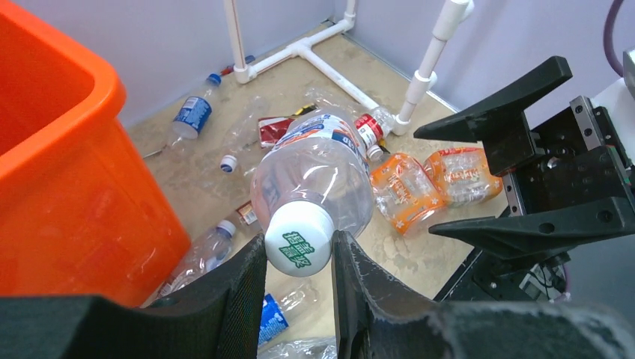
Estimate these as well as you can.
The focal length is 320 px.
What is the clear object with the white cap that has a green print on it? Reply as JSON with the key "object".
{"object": "plastic bottle"}
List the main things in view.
Plastic bottles, an orange bin, white pipes, black gripper fingers, another black gripper
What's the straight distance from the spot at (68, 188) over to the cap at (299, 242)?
Approximately 28.0 centimetres
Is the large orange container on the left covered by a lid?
No, it's open.
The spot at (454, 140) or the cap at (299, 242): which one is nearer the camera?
The cap at (299, 242)
